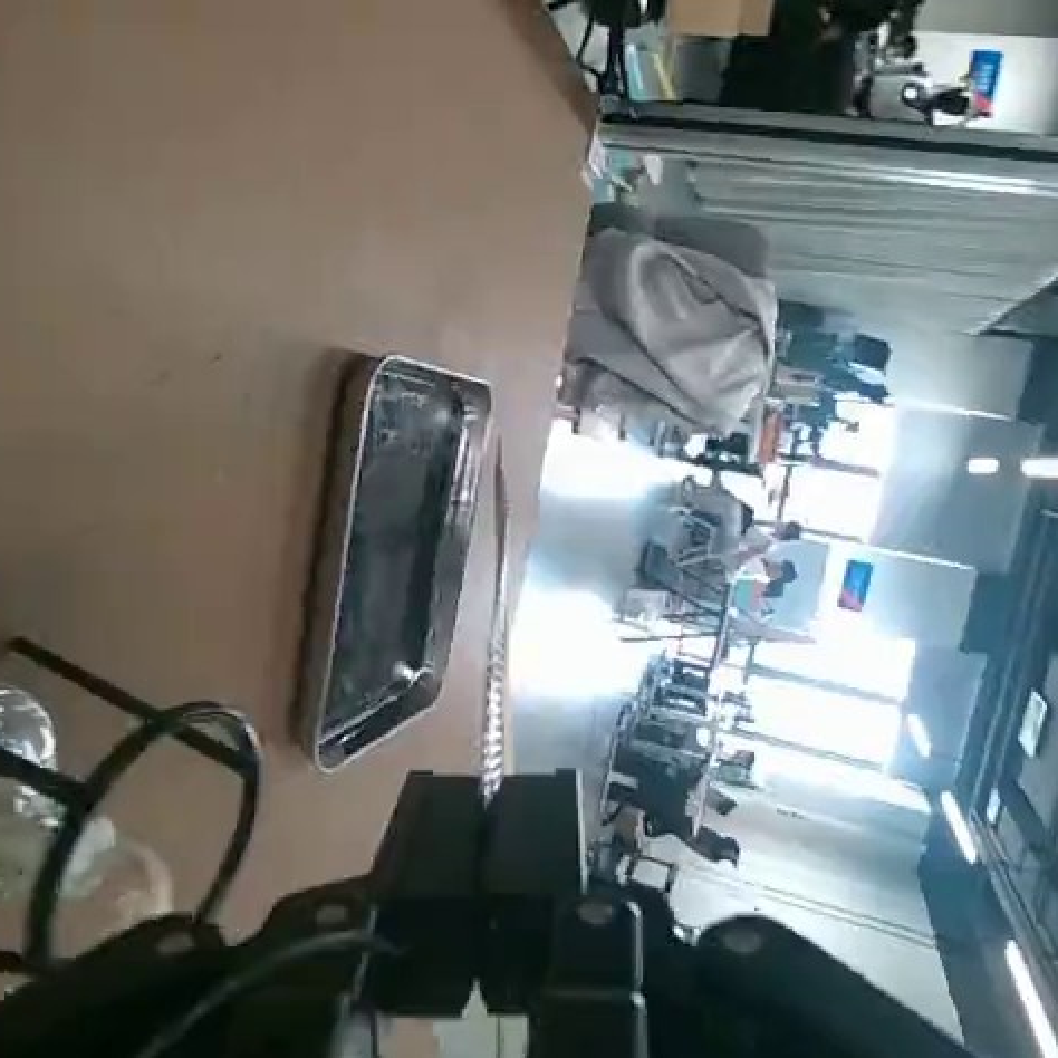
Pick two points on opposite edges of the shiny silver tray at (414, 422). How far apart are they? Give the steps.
Real span ≈ 26.7 cm
Edge pixels: (361, 754), (420, 365)
Span in the image = √((420 - 361)² + (754 - 365)²) = 393 px
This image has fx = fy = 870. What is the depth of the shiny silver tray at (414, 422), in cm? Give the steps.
Depth = focal length × real span / span in the image = 870 × 26.7 / 393 = 59.1 cm
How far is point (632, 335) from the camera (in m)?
1.75
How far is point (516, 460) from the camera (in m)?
0.83
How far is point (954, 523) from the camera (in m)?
5.74
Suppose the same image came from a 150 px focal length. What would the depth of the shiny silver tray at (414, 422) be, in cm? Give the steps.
Depth = focal length × real span / span in the image = 150 × 26.7 / 393 = 10.2 cm
